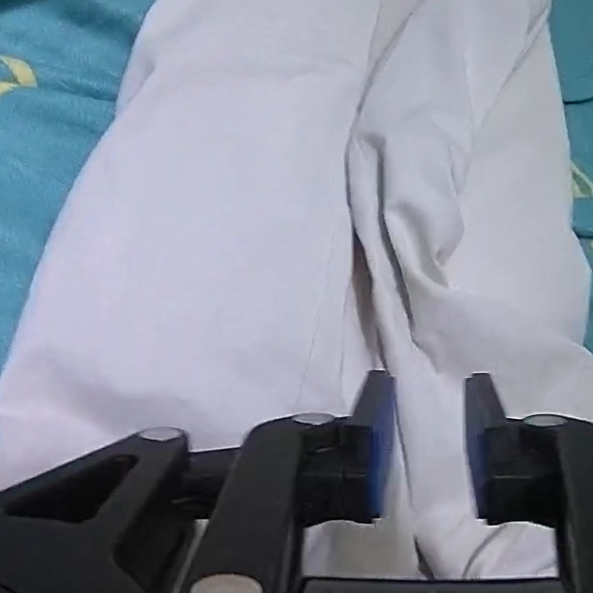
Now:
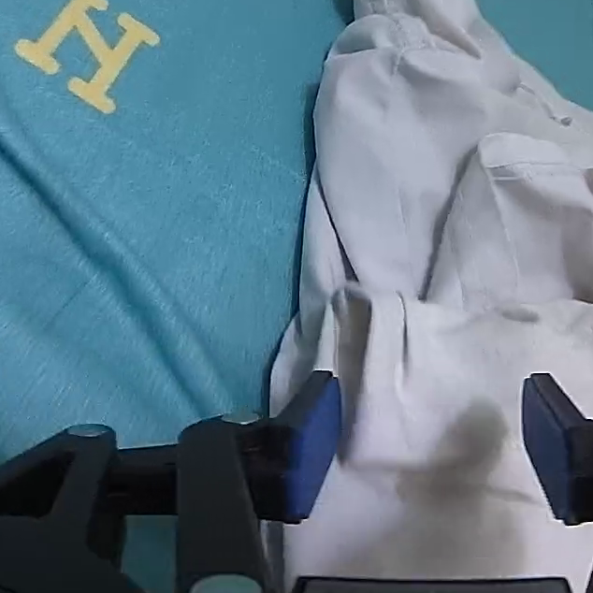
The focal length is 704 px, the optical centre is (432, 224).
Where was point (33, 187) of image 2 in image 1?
out of view
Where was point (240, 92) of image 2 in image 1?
out of view
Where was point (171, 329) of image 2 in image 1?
out of view
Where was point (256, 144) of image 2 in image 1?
out of view
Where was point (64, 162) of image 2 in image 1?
out of view
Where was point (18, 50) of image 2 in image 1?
out of view
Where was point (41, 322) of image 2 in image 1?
out of view
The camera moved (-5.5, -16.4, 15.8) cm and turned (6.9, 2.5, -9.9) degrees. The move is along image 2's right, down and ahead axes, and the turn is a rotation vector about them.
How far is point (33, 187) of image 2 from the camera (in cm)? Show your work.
Same point in image 1: out of view, so can't triangulate
Depth by eye: about 17.8 cm
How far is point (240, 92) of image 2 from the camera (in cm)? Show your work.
Same point in image 1: out of view, so can't triangulate
Depth by eye: about 24.7 cm
